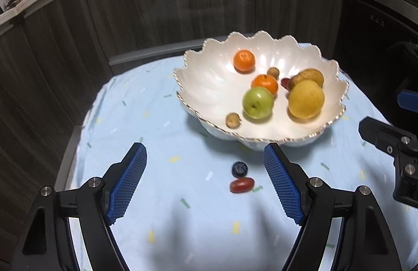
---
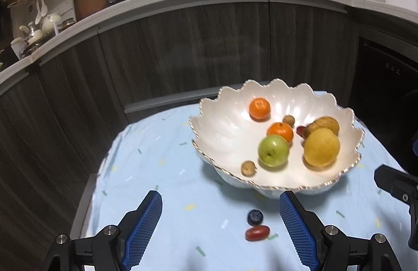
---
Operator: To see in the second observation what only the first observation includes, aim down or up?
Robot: down
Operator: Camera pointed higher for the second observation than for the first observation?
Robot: yes
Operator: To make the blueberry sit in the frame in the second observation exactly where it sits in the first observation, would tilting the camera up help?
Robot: no
